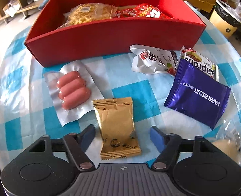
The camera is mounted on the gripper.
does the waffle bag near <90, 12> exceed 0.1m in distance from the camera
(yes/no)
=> Yes
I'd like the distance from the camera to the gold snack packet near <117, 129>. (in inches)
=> 5.8in or so.
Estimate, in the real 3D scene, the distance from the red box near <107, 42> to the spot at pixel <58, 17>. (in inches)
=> Approximately 7.0in.
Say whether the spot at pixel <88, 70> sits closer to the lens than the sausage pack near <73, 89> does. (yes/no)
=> No
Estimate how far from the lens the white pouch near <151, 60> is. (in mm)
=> Depth: 170mm.
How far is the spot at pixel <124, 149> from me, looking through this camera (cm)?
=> Roughly 14.3cm.
